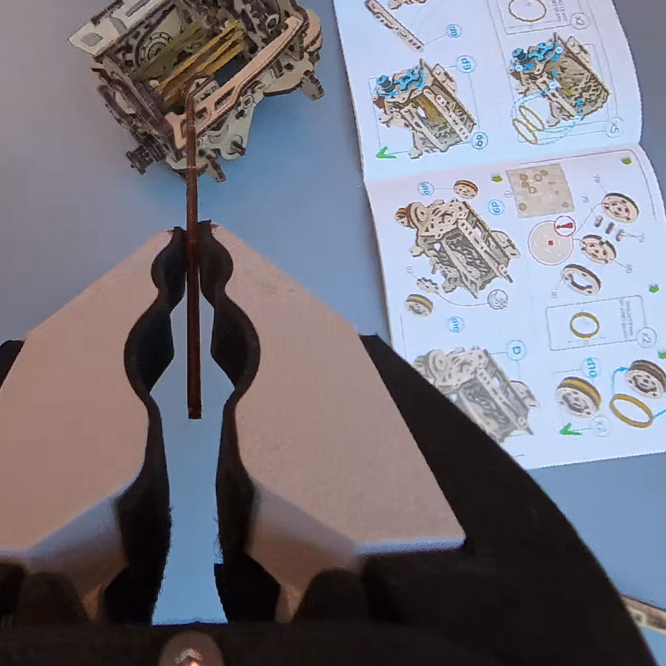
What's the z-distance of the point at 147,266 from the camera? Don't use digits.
One hundred eight millimetres

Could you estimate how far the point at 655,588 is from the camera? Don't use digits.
Three hundred twenty-six millimetres

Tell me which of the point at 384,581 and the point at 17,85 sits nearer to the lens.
The point at 384,581

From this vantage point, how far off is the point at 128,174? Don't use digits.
Two hundred sixty-seven millimetres

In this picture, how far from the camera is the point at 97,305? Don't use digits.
Ninety-six millimetres

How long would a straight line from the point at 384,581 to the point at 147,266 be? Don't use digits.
Seventy-two millimetres

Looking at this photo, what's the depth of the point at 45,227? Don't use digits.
Two hundred fifty-eight millimetres

